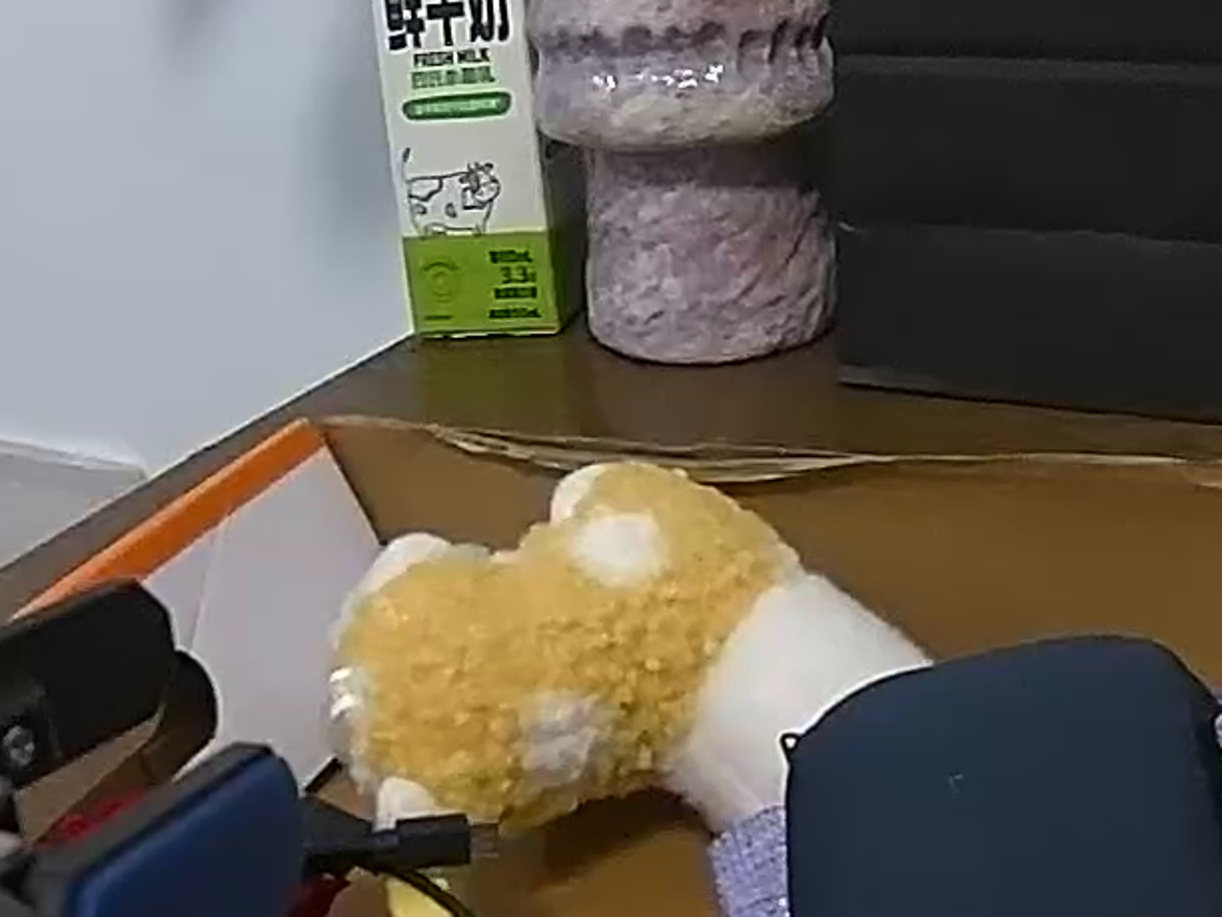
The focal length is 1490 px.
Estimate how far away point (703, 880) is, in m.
0.30
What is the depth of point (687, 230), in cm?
60.6
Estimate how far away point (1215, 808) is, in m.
0.20
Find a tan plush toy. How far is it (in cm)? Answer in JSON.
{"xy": [647, 638], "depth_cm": 29.0}
